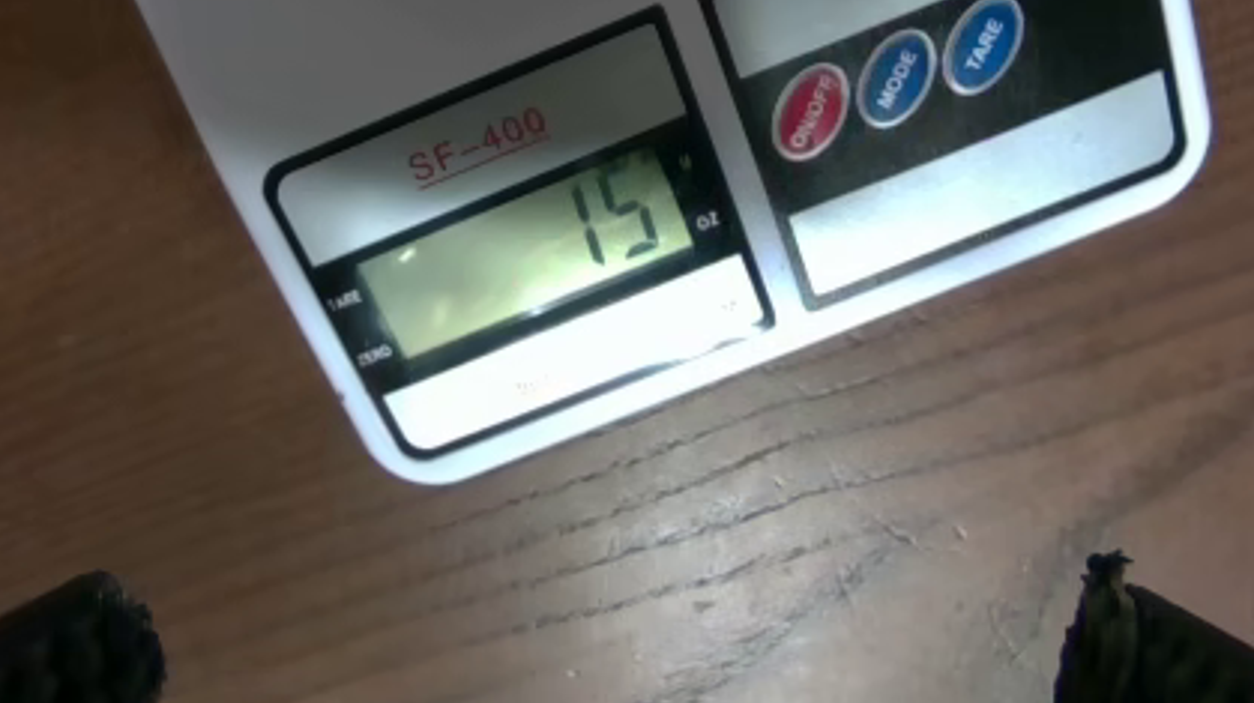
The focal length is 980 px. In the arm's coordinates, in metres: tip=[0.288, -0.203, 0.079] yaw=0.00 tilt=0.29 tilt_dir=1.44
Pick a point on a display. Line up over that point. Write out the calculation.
Display: at (591, 225)
Where the gripper would land: (593, 424)
Error right in the picture ≈ -0.001 m
Error up in the picture ≈ 0.035 m
Picture right, in the arm's axes = (cos(yaw), sin(yaw)) = (cos(0.00), sin(0.00)) = (1.000, 0.000)
Picture up, in the arm's axes = (-sin(yaw), cos(yaw)) = (0.000, 1.000)
Move = error right · picture right + error up · picture up = -0.001 · (1.000, 0.000) + 0.035 · (0.000, 1.000) = (-0.001, 0.035) m
Goal = tip + move = (0.288, -0.203) + (-0.001, 0.035) = (0.287, -0.168) m
Distance to move = √((-0.001)² + 0.035²) = 0.035 m
Lined up before the move (within 0.02 m)? 0.035 ≥ 0.02, so no
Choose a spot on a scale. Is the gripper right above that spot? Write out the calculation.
Scale: at (644, 103)
Where the gripper would land: (593, 424)
Error right in the picture ≈ 0.008 m
Error up in the picture ≈ 0.054 m
Picture right, in the arm's axes = (cos(yaw), sin(yaw)) = (cos(0.00), sin(0.00)) = (1.000, 0.000)
Picture up, in the arm's axes = (-sin(yaw), cos(yaw)) = (0.000, 1.000)
Move = error right · picture right + error up · picture up = 0.008 · (1.000, 0.000) + 0.054 · (0.000, 1.000) = (0.008, 0.054) m
Goal = tip + move = (0.288, -0.203) + (0.008, 0.054) = (0.296, -0.149) m
Distance to move = √(0.008² + 0.054²) = 0.055 m
Lined up (within 0.02 m)? 0.055 ≥ 0.02, so no
